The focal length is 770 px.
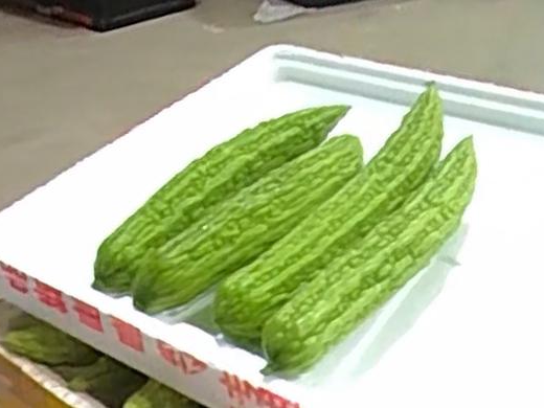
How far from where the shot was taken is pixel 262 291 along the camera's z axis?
0.489 meters

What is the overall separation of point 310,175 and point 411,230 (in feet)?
0.330

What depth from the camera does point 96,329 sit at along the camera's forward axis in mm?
522

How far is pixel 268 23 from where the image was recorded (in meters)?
2.801

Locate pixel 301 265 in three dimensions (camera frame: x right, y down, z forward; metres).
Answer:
(0.020, 0.041, 0.512)

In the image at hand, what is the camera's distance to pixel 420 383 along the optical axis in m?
0.525

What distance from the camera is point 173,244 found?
51.1 centimetres

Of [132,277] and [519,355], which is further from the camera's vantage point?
[519,355]

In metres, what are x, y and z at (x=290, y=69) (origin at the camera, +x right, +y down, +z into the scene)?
(0.021, -0.153, 0.873)

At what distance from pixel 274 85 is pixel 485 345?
0.423 meters

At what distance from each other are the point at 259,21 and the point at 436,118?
2.205 metres

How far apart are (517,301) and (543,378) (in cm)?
6.1

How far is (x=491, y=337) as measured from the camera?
57.3 cm

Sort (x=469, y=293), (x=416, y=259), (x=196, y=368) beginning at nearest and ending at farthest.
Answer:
(x=196, y=368) → (x=416, y=259) → (x=469, y=293)

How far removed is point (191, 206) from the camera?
1.900 ft

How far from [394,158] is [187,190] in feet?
0.533

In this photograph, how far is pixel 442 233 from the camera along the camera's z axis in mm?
544

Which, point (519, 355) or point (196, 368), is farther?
point (519, 355)

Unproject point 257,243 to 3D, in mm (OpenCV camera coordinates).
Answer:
(-10, 28, 541)

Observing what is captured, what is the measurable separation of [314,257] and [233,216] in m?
0.063

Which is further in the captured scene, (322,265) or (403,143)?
(403,143)

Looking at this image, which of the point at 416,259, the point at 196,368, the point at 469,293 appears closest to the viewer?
the point at 196,368

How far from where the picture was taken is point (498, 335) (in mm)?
578
